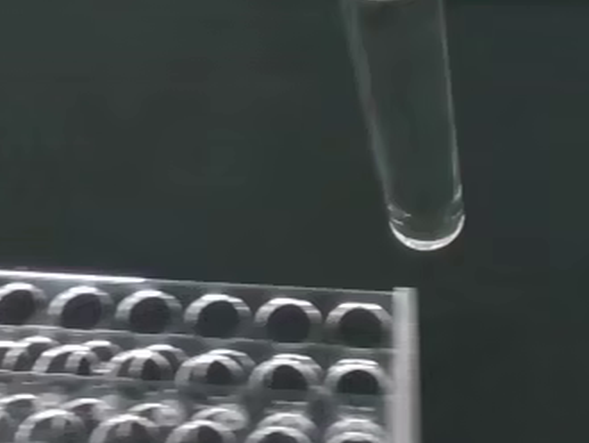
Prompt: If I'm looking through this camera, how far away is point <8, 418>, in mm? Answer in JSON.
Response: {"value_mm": 420}

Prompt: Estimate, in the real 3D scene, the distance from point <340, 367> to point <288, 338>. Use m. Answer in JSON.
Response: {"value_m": 0.025}

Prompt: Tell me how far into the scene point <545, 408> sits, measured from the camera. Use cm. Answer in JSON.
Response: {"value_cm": 43.0}

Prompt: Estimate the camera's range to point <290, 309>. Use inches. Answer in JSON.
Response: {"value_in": 18.0}

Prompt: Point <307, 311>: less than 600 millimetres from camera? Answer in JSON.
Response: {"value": true}

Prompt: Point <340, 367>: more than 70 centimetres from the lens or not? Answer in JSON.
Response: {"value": false}

